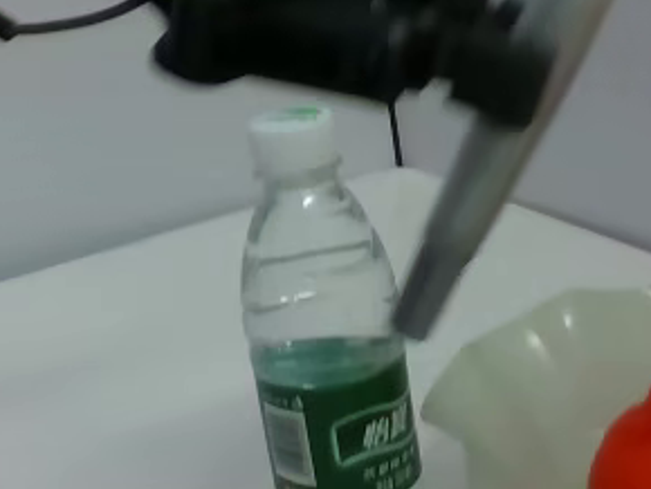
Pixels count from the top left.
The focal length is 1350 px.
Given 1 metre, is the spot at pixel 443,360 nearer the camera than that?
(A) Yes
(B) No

A

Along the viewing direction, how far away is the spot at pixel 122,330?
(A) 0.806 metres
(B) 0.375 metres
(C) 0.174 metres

A

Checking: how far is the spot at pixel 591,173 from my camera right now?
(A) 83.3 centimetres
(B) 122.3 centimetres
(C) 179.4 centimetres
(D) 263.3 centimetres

A

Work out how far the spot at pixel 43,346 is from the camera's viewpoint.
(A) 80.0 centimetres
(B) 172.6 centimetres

A

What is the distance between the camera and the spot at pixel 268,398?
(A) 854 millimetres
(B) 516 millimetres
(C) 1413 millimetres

B

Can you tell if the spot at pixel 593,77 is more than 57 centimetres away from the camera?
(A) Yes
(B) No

A

